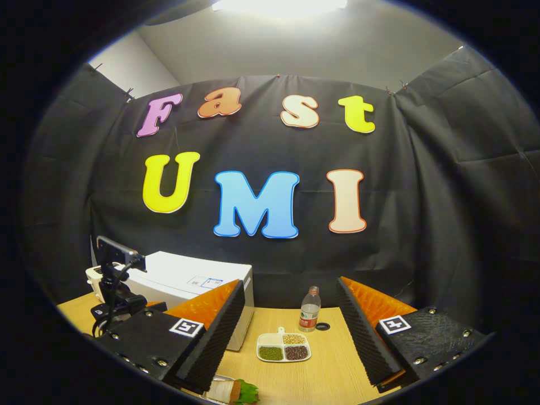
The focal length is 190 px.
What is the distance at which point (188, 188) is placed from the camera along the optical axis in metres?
0.708

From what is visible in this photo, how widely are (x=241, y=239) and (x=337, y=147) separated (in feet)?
1.992

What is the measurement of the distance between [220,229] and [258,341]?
50.0 cm

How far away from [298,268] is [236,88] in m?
1.047

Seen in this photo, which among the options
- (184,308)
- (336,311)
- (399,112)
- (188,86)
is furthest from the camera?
(188,86)

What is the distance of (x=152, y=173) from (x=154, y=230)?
300 mm

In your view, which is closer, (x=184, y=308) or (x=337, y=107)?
(x=184, y=308)

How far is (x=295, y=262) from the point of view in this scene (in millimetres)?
685

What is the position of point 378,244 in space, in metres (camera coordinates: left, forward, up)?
(-0.474, 0.665, -0.212)

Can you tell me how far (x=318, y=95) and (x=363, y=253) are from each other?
91.1cm

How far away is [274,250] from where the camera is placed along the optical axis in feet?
2.272

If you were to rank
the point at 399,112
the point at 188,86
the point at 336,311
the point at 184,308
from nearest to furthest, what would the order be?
the point at 184,308 → the point at 336,311 → the point at 399,112 → the point at 188,86

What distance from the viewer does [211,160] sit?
28.58 inches

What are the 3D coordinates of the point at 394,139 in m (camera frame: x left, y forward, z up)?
(-0.614, 0.692, 0.370)

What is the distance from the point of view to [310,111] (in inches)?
29.48

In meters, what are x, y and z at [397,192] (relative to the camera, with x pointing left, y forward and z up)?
(-0.572, 0.660, 0.055)

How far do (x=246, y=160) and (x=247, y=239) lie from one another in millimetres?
366

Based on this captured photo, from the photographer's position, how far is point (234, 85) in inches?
30.36

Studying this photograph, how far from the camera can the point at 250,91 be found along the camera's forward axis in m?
0.763

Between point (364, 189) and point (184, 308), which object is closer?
point (184, 308)

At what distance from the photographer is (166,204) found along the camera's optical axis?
27.46 inches

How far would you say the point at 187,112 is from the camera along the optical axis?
75.1 cm
